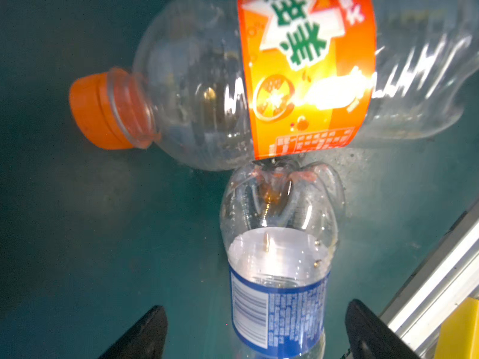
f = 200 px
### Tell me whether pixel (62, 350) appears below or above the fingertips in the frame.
below

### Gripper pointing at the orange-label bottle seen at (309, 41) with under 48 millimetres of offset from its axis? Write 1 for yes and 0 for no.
0

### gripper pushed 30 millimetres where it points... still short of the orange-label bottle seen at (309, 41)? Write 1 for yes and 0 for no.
0

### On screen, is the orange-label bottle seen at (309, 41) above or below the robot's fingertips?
above

